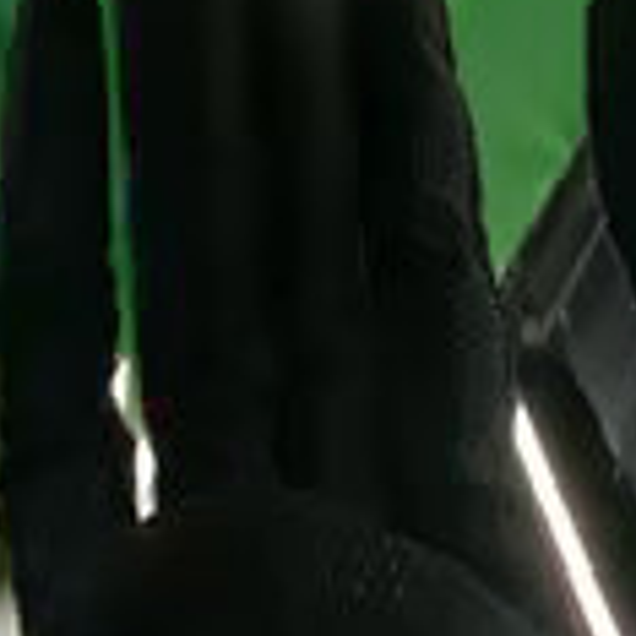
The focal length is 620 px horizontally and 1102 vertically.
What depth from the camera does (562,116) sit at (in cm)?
142.3

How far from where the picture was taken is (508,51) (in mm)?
1378

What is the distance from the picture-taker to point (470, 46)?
1.37 meters

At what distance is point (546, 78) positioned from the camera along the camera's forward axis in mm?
1401

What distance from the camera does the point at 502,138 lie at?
141.4 centimetres
